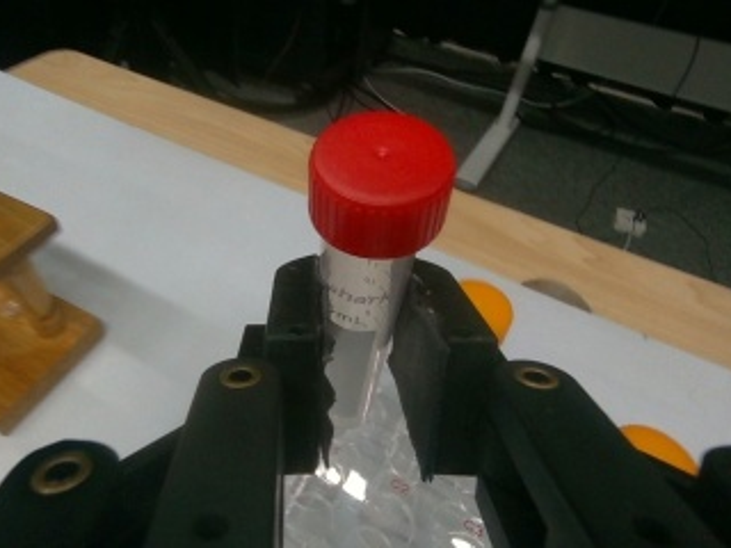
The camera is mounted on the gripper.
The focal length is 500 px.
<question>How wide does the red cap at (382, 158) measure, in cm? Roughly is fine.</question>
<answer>2 centimetres</answer>
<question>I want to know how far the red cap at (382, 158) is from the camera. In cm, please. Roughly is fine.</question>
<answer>7 centimetres</answer>
